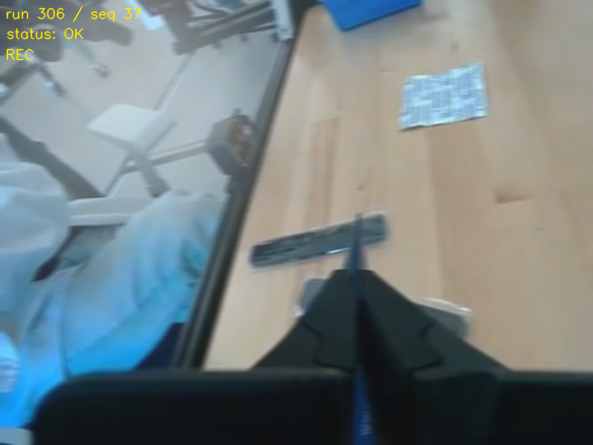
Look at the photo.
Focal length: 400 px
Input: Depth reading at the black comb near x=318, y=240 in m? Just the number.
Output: 0.355
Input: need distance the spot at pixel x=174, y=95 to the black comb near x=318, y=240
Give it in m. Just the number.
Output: 3.059
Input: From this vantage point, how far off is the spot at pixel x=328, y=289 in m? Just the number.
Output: 0.091
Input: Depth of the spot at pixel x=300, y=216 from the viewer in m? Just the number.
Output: 0.385
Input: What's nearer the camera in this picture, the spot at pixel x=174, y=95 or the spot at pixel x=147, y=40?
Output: spot at pixel x=174, y=95
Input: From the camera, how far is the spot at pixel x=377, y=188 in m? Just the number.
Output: 0.367
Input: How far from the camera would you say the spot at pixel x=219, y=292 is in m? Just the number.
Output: 0.368
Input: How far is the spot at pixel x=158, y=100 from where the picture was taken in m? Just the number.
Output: 3.073
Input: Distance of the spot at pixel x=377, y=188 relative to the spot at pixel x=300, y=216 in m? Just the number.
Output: 0.077
